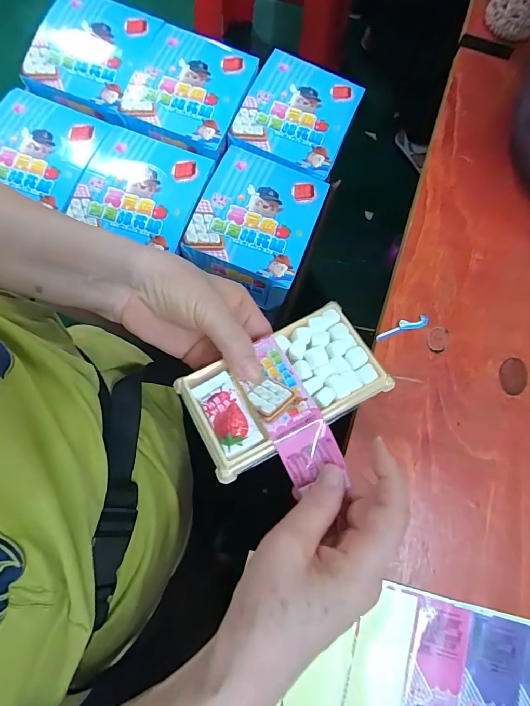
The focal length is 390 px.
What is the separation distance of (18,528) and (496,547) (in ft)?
1.060

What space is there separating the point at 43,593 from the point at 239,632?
112 millimetres

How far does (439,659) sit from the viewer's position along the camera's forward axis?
0.275m

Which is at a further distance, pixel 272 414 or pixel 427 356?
pixel 427 356

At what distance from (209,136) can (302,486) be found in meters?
0.470

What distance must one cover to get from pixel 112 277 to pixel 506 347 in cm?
31.9

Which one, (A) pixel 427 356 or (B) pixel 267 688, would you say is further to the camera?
(A) pixel 427 356

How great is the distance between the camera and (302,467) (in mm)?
257

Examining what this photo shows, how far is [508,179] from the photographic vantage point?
0.356 metres

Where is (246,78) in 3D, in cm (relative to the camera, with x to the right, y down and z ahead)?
(-2.5, -37.7, 53.3)

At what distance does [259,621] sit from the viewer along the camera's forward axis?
0.638 ft

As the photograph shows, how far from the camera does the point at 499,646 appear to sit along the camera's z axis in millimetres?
280

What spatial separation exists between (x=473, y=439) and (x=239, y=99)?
50.4 centimetres

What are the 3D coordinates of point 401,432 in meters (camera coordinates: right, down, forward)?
(0.109, 0.063, 0.308)

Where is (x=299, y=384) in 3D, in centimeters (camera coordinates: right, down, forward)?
(2.3, 2.2, 26.8)

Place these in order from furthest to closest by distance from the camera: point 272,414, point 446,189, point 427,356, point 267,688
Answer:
1. point 446,189
2. point 427,356
3. point 272,414
4. point 267,688

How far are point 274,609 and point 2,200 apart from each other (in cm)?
30.4

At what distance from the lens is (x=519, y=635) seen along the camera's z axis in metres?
0.282

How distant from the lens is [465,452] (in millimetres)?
308

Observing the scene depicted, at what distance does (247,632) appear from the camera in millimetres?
194

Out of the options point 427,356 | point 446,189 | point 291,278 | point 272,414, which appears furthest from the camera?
point 291,278

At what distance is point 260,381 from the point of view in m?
0.268

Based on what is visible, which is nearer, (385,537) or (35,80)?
(385,537)
